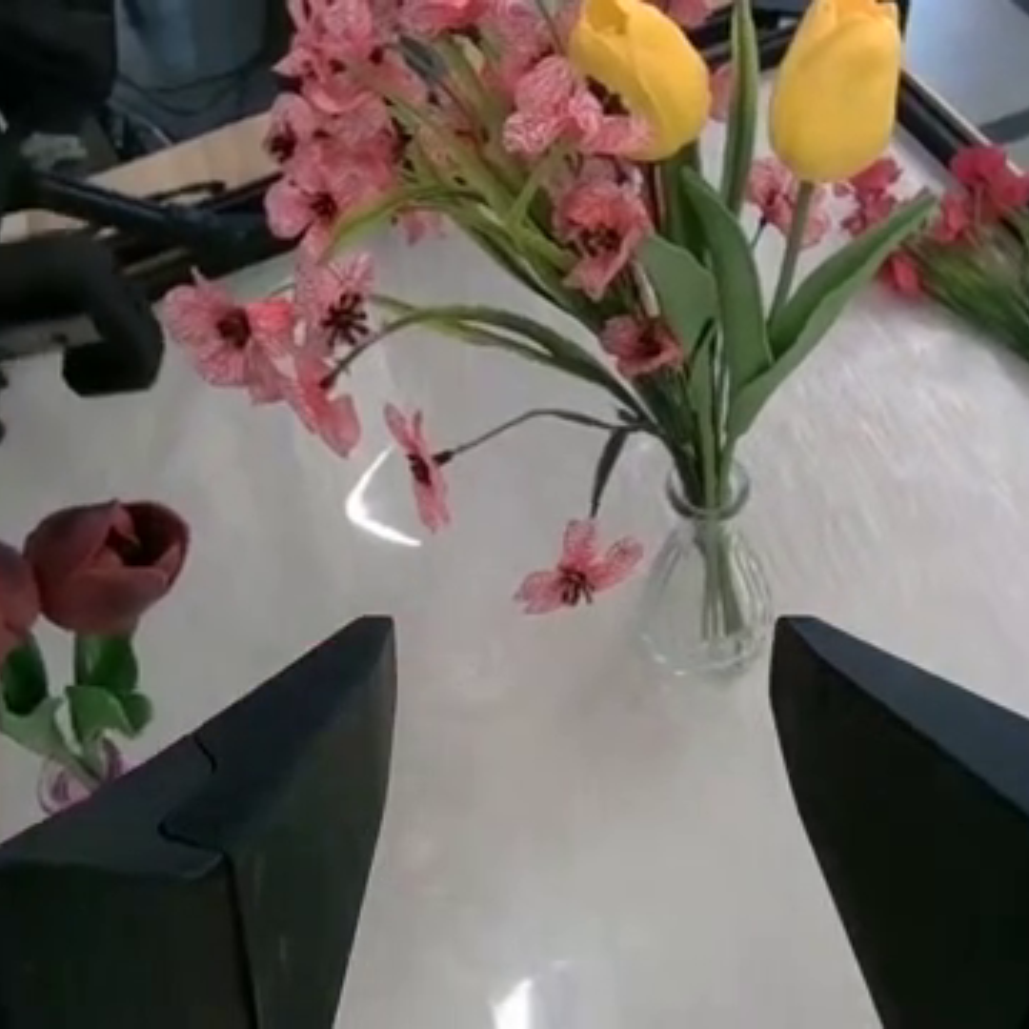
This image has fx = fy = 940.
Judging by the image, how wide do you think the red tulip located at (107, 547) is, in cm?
3.4 cm
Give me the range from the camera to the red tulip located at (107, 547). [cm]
23.0 cm
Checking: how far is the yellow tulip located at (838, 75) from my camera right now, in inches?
9.3 in
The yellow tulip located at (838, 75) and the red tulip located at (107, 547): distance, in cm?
21.9 cm
